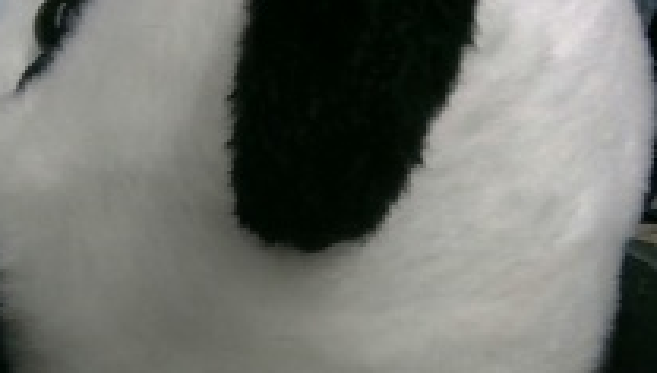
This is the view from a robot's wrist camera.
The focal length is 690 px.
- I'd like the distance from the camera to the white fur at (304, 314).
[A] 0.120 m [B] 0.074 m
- B
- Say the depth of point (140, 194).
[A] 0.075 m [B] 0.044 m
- A
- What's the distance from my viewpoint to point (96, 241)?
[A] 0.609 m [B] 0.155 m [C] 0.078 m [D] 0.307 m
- C
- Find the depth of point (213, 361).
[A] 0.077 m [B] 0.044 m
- A
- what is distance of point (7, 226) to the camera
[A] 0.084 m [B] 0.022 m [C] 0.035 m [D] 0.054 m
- A
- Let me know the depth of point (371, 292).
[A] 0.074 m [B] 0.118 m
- A
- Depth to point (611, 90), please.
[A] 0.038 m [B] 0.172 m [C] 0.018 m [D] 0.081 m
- D
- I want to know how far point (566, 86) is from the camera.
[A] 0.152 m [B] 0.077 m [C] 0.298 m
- B
